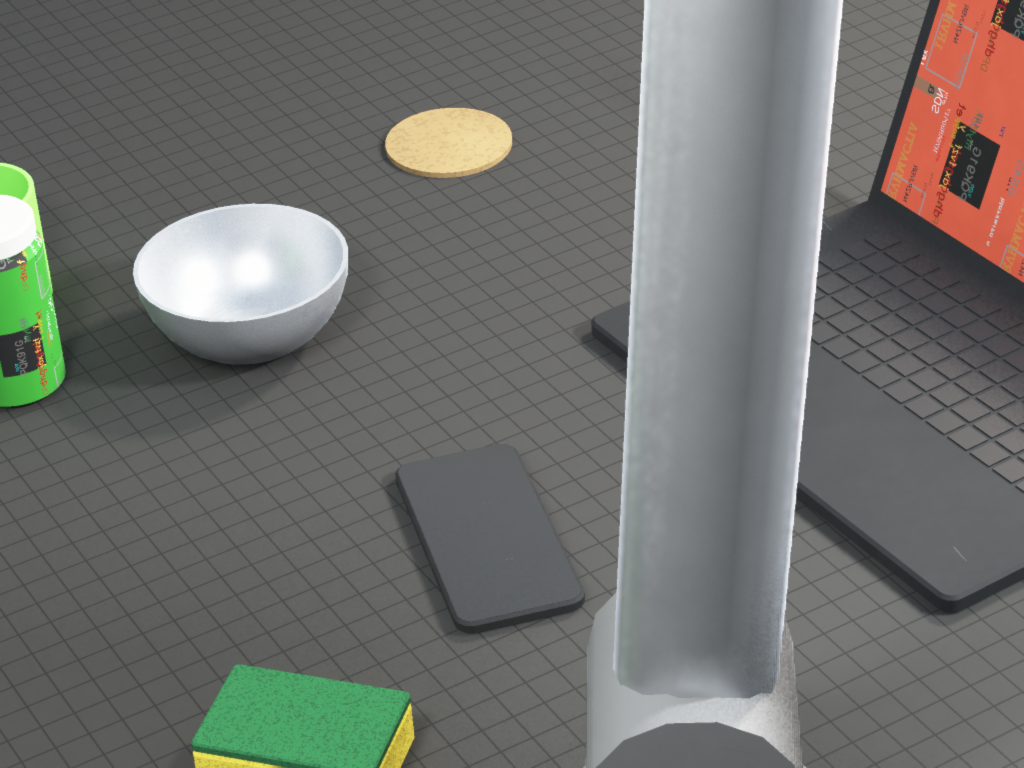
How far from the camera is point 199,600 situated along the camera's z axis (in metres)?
1.505

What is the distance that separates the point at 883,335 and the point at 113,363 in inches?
18.56

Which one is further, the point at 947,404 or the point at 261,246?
the point at 261,246

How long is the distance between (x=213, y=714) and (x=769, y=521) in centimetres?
35.5

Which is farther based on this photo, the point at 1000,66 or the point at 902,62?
the point at 902,62

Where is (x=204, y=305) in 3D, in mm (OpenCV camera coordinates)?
(-193, -49, 1726)

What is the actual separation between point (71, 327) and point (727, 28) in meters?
0.802

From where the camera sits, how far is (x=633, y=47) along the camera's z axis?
78.19 inches

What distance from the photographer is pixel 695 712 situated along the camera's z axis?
1.204m

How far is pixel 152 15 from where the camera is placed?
206.5cm

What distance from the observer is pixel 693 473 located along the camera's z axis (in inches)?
44.87

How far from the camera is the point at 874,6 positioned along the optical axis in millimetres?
2018

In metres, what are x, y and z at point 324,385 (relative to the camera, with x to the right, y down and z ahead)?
(-0.114, 0.001, 1.664)

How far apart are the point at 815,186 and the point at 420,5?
40.07 inches

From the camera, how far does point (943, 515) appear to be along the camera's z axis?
1.512 meters

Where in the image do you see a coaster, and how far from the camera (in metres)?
(448, 142), 1.882 metres

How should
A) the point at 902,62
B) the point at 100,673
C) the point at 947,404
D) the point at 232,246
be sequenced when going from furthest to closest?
the point at 902,62
the point at 232,246
the point at 947,404
the point at 100,673

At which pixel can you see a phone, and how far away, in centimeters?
[488, 539], 152.2 centimeters

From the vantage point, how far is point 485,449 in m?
1.589
